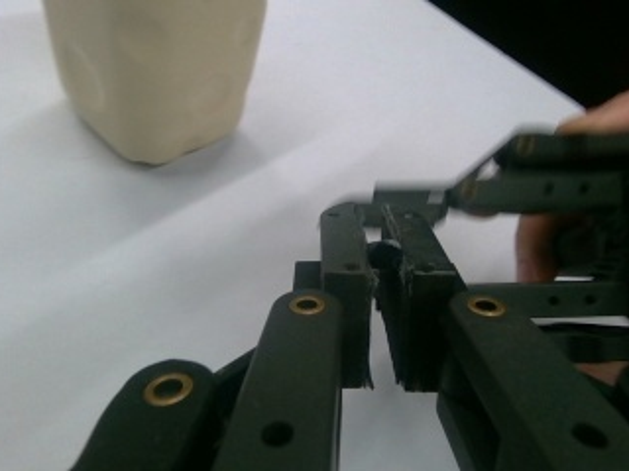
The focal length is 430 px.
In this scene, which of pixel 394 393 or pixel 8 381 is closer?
pixel 8 381

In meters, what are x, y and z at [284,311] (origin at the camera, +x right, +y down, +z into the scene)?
(-0.005, 0.013, 0.074)

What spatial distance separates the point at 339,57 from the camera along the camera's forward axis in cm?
36.3

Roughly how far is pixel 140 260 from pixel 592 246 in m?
0.195

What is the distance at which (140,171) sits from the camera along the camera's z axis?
23.7cm

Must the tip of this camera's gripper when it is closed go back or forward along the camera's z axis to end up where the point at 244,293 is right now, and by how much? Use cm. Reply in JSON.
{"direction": "forward", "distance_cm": 10.1}

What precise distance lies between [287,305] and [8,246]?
0.176 m

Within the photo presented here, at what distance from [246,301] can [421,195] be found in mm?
108

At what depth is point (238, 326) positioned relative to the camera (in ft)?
0.663

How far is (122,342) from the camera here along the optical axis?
18.3 centimetres

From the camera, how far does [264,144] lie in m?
0.277

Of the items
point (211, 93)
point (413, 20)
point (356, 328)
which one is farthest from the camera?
point (413, 20)

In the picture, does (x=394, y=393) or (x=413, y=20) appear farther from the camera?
(x=413, y=20)

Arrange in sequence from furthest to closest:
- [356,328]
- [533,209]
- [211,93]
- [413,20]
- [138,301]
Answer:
[413,20] → [211,93] → [138,301] → [533,209] → [356,328]

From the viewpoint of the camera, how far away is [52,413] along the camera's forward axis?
6.36 inches

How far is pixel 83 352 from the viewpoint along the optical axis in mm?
177

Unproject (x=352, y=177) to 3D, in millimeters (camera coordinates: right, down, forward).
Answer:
(26, -38, 283)

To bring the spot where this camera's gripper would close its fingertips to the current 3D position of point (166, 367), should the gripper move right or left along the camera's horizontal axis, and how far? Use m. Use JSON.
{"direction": "left", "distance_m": 0.035}

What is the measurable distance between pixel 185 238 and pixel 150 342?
0.057 metres

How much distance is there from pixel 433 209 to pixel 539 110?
345 mm

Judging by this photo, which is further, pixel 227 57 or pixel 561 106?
pixel 561 106

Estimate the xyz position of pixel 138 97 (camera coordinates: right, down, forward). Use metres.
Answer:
(-0.080, -0.063, 0.196)

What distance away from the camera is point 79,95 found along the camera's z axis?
0.222 meters

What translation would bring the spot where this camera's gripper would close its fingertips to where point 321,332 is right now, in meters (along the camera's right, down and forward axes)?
(-0.012, 0.014, -0.043)

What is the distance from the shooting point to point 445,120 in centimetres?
35.5

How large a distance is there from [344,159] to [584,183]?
6.83 inches

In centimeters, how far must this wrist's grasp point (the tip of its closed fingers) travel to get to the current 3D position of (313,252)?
12.9
